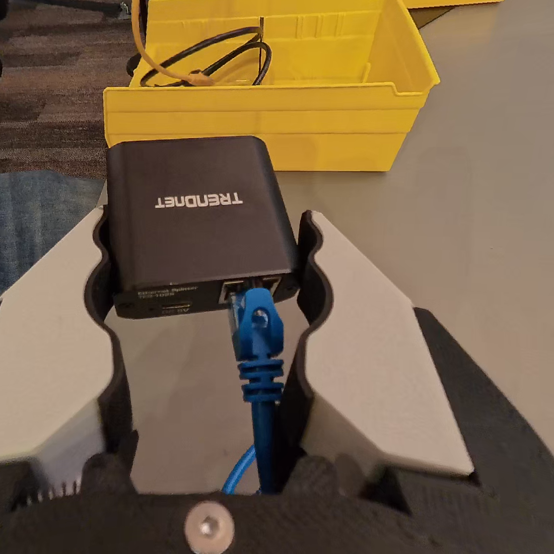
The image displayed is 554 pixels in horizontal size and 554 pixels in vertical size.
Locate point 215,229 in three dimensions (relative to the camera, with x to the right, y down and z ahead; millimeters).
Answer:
(-18, -13, 109)

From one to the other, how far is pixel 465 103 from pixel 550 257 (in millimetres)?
231

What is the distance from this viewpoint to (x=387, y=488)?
6.7cm

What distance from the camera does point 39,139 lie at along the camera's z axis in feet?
4.993

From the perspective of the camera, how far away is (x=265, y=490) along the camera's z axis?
0.330 feet

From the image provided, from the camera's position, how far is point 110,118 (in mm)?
350

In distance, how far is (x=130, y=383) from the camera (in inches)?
11.28

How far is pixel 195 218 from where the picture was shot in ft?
0.358

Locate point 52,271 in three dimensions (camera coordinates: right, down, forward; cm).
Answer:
(-5.6, -0.1, 9.1)

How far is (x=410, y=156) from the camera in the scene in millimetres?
451

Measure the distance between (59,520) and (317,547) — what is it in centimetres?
3.1

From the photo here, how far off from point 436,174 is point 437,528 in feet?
1.384

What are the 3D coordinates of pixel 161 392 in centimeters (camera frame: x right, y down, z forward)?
(-8.6, 8.2, 28.5)

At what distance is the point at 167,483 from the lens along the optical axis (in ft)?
0.833

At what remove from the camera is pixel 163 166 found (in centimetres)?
11.5
